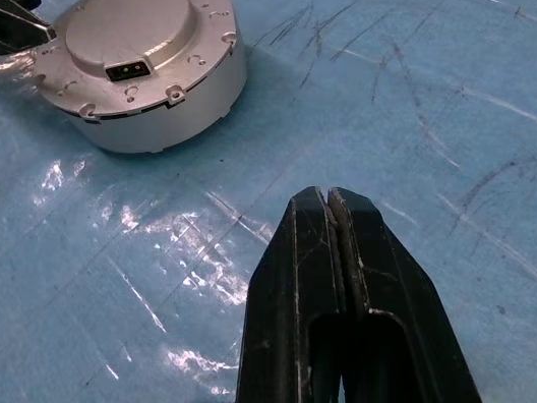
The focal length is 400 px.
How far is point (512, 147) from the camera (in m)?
0.16
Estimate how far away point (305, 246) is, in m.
0.07
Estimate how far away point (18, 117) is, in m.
0.22
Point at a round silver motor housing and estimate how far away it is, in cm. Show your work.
Position in the image: (142, 67)
Endpoints: (52, 103), (237, 26)
Span in the image = sqrt((237 - 52)**2 + (103 - 26)**2) = 200 px
Physical span ~ 8.3 cm
Distance = focal length * physical span / span in the image = 400 * 8.3 / 200 = 16.6 cm
